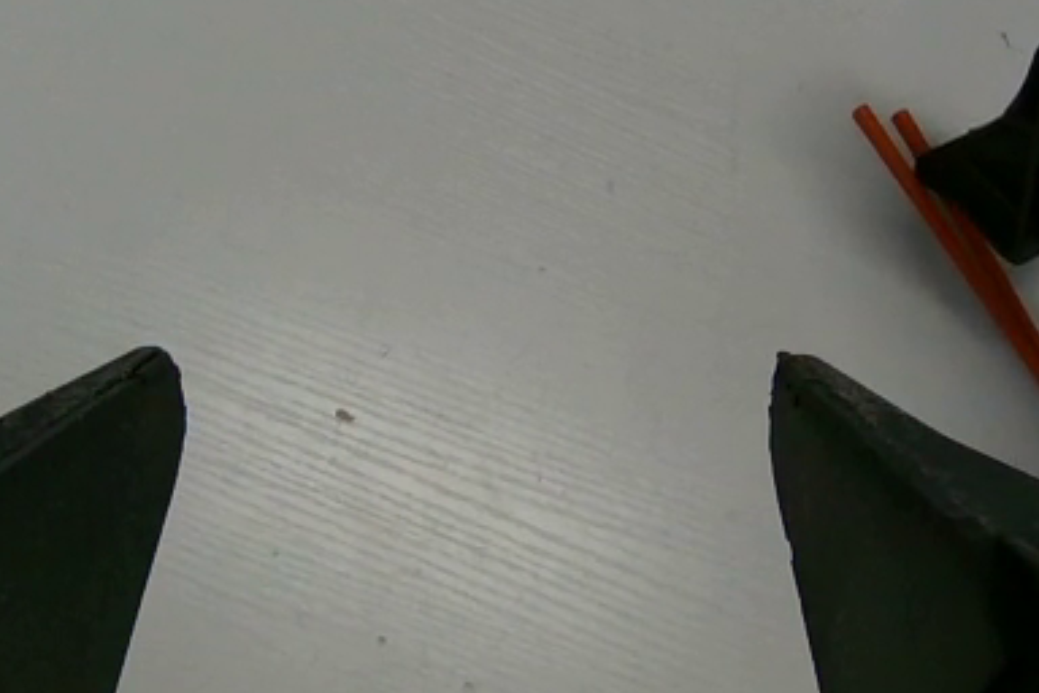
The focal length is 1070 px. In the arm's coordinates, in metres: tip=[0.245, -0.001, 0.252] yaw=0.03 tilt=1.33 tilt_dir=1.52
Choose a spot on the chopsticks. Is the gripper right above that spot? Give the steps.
Chopsticks: pixel (997, 299)
Going straight down, the gripper lands at: (279, 588)
Offset right in the picture ≈ 0.313 m
Offset up in the picture ≈ 0.138 m
Picture right, in the arm's axes = (cos(yaw), sin(yaw)) = (cos(0.03), sin(0.03)) = (1.000, 0.030)
Picture up, in the arm's axes = (-sin(yaw), cos(yaw)) = (-0.030, 1.000)
Move = offset right × picture right + offset up × picture up = 0.313 × (1.000, 0.030) + 0.138 × (-0.030, 1.000) = (0.309, 0.147) m
Goal = tip + move = (0.245, -0.001) + (0.309, 0.147) = (0.554, 0.146) m
Distance to move = √(0.309² + 0.147²) = 0.342 m
Lined up (within 0.02 m)? 0.342 ≥ 0.02, so no
